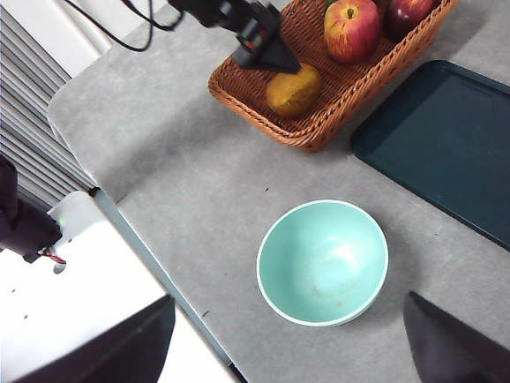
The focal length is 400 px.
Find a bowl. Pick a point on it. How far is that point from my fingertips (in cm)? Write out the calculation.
Where the fingertips would meet: at (292, 306), depth ≈ 12.3 cm
Bowl: at (322, 262), depth ≈ 41.0 cm
Ahead = object depth - fingertip depth = 41.0 - 12.3 = 28.7 cm
Right of the fingertips ≈ 3.3 cm
Down from the fingertips ≈ 2.4 cm
Total distance = √(ahead² + right² + down²) = √(28.7² + 3.3² + 2.4²) = 29.0 cm
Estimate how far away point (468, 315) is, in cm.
34.8
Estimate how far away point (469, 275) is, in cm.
36.3
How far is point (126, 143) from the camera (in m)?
0.596
